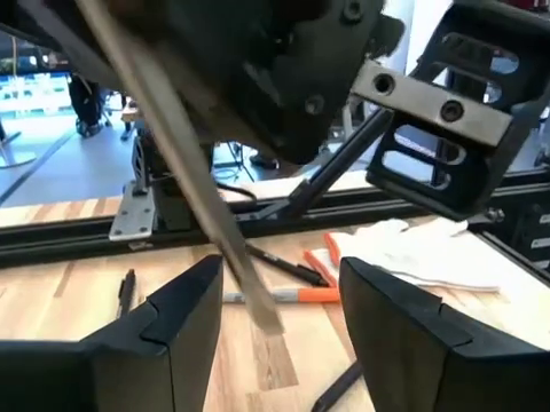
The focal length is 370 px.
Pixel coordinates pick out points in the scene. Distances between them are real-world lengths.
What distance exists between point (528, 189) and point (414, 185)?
540 mm

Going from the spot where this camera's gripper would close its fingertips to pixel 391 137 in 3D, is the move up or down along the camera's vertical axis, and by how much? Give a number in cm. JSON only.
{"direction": "up", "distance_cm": 4.2}

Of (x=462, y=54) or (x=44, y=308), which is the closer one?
(x=462, y=54)

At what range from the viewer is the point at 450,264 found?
1.305 ft

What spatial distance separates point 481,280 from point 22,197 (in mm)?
2945

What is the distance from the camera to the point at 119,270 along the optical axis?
0.41m

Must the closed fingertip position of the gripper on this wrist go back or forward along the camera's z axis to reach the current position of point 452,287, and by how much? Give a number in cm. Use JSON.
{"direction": "forward", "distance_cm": 27.1}

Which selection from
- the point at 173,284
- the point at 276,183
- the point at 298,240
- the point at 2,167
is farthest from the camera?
the point at 2,167

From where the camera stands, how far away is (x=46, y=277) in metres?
0.39

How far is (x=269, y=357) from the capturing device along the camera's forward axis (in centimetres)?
30.0

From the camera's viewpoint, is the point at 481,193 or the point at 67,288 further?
the point at 67,288

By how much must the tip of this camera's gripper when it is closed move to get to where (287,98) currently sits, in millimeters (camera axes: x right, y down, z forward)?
(1, -49, -9)

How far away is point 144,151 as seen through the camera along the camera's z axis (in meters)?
0.40

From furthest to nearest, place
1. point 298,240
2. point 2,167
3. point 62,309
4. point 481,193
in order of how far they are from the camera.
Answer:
point 2,167
point 298,240
point 62,309
point 481,193

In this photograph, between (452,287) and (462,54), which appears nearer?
(462,54)

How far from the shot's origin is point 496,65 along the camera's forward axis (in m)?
0.12

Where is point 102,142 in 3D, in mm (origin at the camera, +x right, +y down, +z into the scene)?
(-1785, -657, 3710)

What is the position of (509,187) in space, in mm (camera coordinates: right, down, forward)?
(339, -27, 562)

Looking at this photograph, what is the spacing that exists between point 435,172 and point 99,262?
0.40 metres

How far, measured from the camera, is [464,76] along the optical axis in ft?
0.38

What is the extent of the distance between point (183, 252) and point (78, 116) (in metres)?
4.15

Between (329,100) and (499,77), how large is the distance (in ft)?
0.18

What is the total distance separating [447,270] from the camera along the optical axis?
391 millimetres

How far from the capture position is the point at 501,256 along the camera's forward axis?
427mm

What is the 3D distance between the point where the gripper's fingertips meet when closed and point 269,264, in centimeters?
31.0

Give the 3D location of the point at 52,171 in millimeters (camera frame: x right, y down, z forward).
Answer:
(-1884, -295, 2992)

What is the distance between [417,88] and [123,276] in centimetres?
37.0
